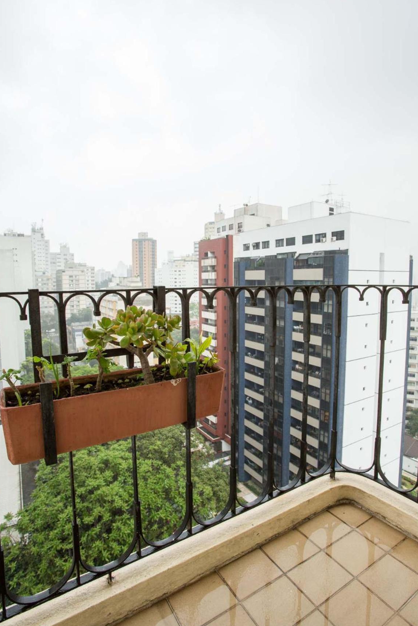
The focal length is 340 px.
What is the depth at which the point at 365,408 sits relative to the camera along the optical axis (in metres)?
13.3

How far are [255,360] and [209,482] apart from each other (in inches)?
302

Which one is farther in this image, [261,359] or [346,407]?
[261,359]

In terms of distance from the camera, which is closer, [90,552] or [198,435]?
[90,552]

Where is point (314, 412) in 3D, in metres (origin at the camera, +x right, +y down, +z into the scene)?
(4.33, 4.09, 14.07)

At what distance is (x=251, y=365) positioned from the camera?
16.5 metres

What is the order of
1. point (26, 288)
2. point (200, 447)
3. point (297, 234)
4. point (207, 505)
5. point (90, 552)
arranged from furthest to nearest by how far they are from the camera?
point (297, 234) → point (200, 447) → point (207, 505) → point (90, 552) → point (26, 288)

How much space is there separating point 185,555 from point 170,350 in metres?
0.72

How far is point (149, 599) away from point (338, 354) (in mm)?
1218

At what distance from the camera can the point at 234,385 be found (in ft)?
4.36

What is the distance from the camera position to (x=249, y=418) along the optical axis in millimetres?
17782

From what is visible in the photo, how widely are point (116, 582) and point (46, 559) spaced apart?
7431 mm

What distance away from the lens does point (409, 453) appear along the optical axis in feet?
43.2

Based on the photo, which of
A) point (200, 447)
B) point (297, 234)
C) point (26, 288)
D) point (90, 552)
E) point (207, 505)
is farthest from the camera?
point (297, 234)

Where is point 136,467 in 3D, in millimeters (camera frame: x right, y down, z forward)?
(-259, 551, 1239)

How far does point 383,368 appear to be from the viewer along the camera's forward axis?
4.91ft

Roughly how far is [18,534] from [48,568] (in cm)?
89

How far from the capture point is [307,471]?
1.59m

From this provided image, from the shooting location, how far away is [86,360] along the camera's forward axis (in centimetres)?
103

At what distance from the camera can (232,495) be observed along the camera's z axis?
1.33m

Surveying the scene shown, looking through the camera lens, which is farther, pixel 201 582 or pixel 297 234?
pixel 297 234

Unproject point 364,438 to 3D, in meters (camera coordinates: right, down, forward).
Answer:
(6.49, 5.25, 14.24)

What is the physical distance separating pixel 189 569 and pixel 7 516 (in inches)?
318
